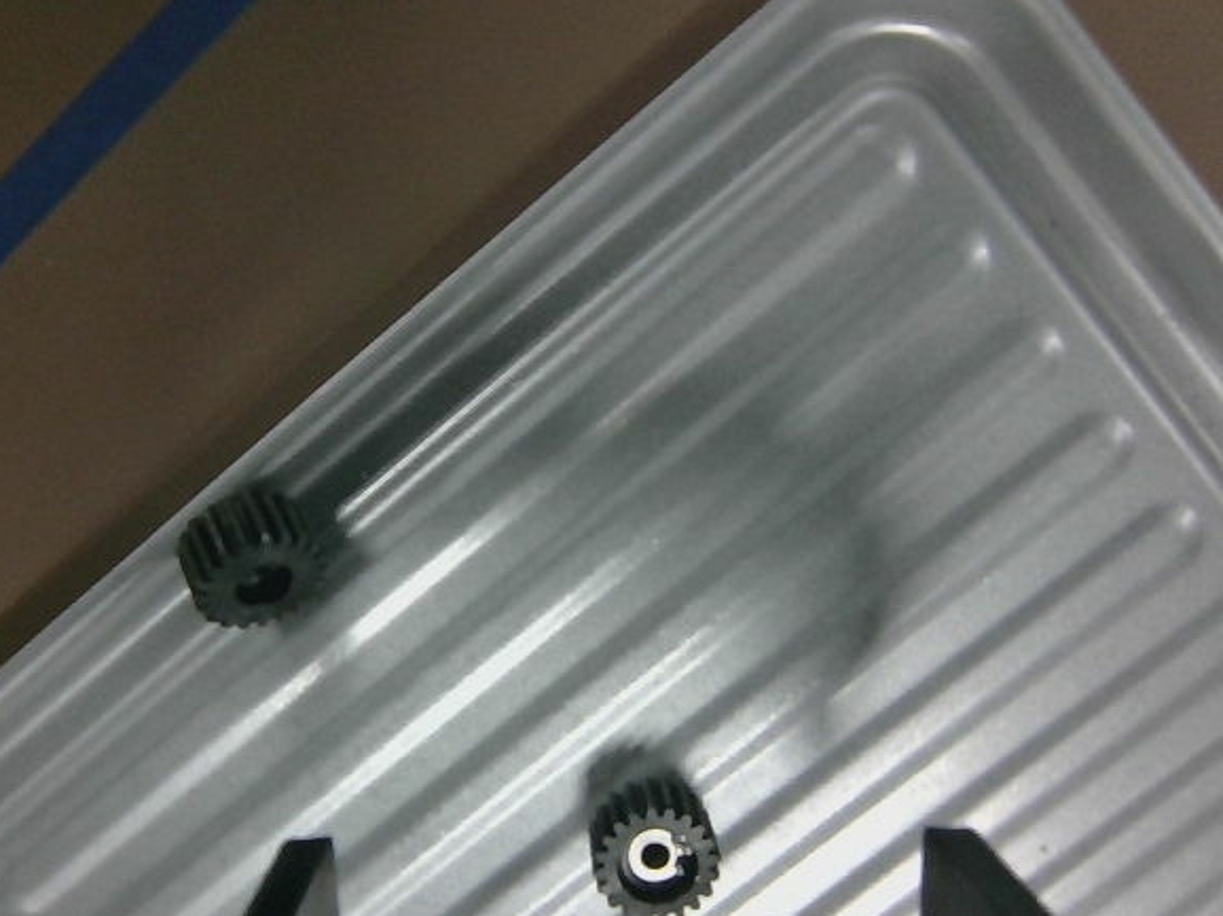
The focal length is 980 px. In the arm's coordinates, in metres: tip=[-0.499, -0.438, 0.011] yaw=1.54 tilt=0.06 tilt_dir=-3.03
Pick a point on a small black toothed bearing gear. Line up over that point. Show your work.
Small black toothed bearing gear: pixel (656, 851)
Going straight down, the gripper lands at: (620, 844)
Error right in the picture ~ 0.007 m
Error up in the picture ~ -0.004 m
Picture right, in the arm's axes = (cos(yaw), sin(yaw)) = (cos(1.54), sin(1.54)) = (0.031, 1.000)
Picture up, in the arm's axes = (-sin(yaw), cos(yaw)) = (-1.000, 0.031)
Move = error right * picture right + error up * picture up = 0.007 * (0.031, 1.000) + (-0.004) * (-1.000, 0.031) = (0.004, 0.007) m
Target = tip + move = (-0.499, -0.438) + (0.004, 0.007) = (-0.495, -0.431) m
Length of the move = sqrt(0.004**2 + 0.007**2) = 0.008 m
Already lined up (within 0.02 m)? 0.008 < 0.02, so yes
